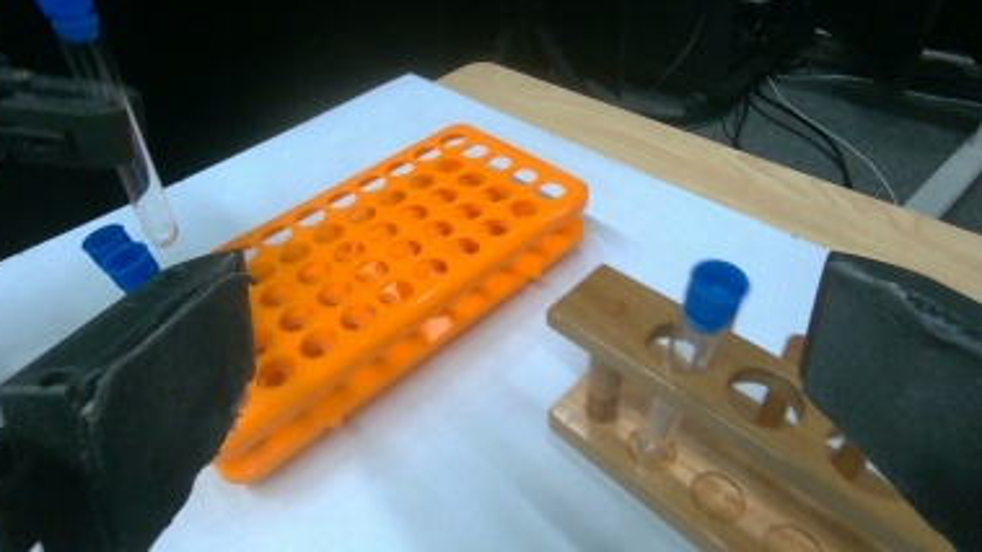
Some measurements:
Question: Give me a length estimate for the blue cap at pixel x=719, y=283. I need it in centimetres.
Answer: around 2.1cm

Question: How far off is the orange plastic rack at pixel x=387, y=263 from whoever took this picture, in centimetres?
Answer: around 29.9cm

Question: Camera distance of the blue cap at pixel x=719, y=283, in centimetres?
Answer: around 16.2cm

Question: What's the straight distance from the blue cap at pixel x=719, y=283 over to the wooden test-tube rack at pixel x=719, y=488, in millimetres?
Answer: around 111mm

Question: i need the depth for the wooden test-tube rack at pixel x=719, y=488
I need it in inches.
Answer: around 8.8in

